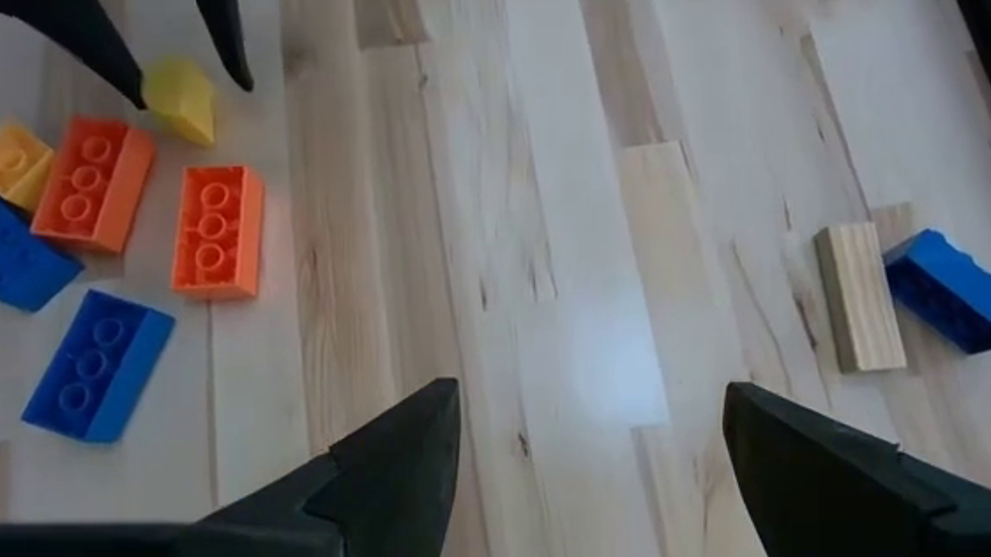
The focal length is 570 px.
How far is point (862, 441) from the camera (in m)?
0.079
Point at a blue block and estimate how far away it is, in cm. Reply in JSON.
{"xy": [89, 389], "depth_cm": 25.6}
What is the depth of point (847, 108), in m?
0.324
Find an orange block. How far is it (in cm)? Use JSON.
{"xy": [214, 274], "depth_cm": 27.6}
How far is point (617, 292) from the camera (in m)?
0.295
